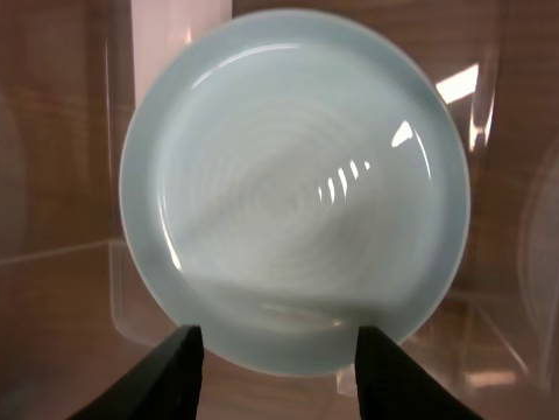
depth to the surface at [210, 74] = 22 cm
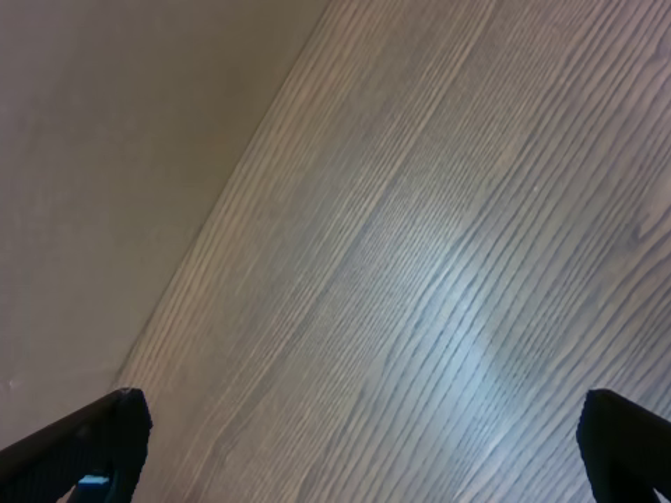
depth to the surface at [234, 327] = 49 cm
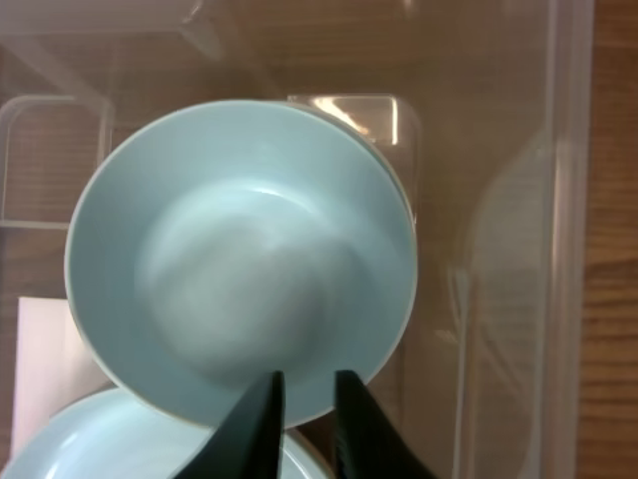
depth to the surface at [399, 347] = 22 cm
